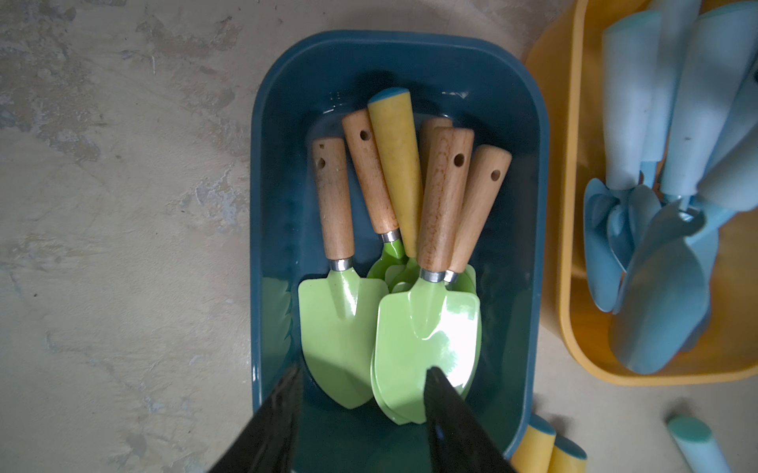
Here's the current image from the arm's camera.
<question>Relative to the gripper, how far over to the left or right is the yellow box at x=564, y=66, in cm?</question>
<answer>11.5 cm to the right</answer>
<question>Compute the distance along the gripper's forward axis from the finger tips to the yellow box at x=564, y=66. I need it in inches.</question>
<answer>4.6 in</answer>
